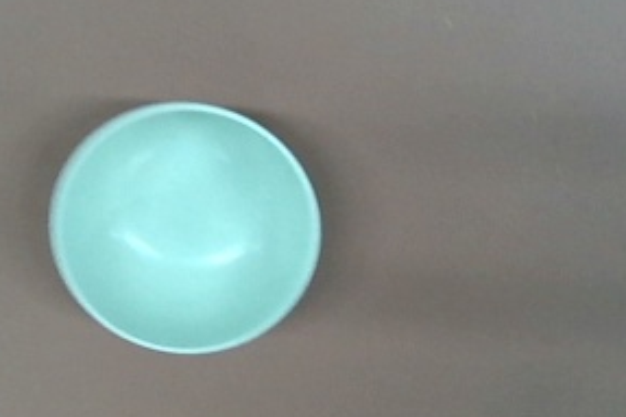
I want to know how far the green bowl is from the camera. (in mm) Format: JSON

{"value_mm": 480}

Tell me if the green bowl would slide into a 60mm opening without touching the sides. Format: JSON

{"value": false}

